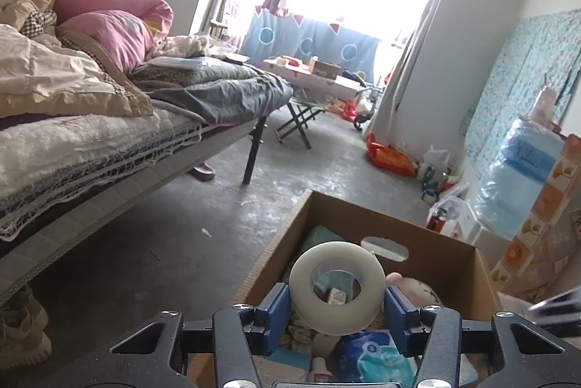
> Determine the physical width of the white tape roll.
About 0.040 meters.
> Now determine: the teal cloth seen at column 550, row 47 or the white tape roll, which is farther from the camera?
The teal cloth.
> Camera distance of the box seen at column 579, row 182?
About 0.698 meters.
